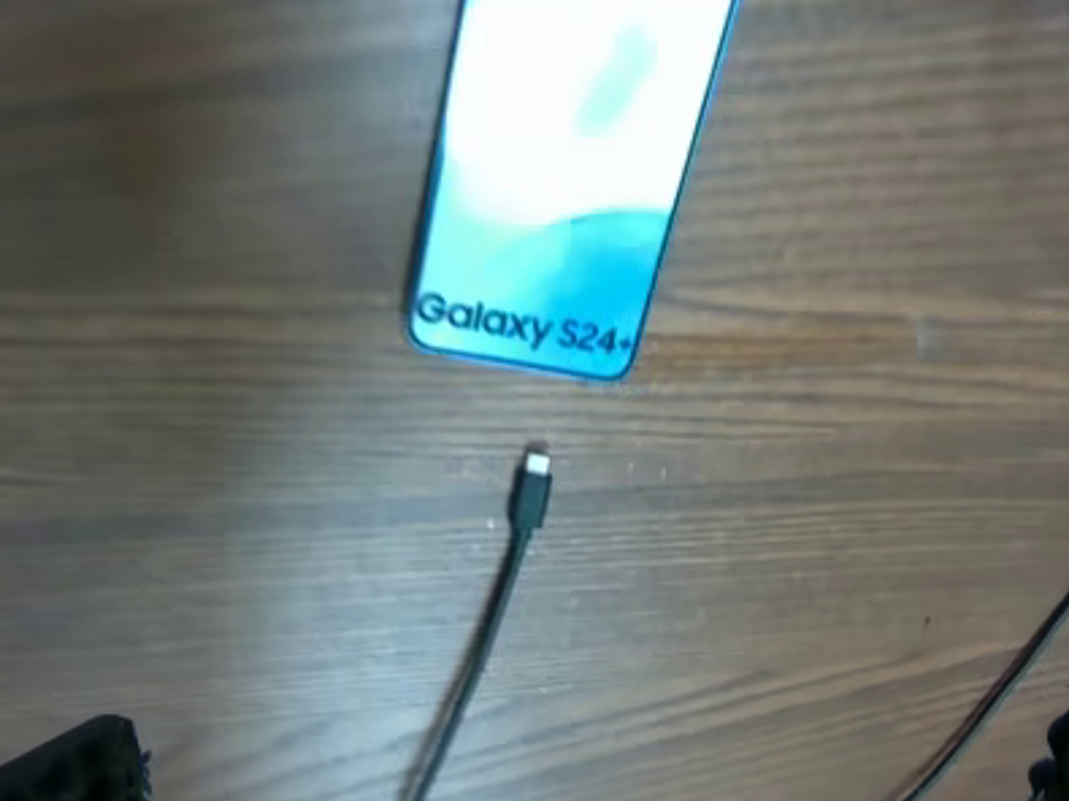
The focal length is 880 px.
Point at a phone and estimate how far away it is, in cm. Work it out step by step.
Position in the image: (591, 41)
Endpoints: (440, 131), (683, 176)
Apparent size = √((683 - 440)² + (176 - 131)²) = 247 px
Physical size ≈ 7.3 cm
Distance = focal length × physical size / apparent size = 880 × 7.3 / 247 = 26.0 cm
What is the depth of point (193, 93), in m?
0.236
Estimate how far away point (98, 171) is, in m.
0.238
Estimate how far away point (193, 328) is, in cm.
26.1
